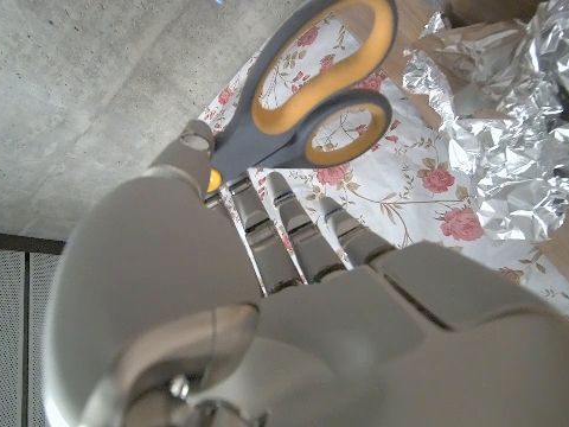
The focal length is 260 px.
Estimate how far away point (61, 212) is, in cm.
125.9
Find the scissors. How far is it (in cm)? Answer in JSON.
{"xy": [267, 136], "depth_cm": 13.2}
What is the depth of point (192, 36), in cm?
86.0
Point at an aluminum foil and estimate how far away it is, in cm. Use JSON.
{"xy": [517, 78], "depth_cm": 16.6}
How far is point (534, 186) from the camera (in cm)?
24.5
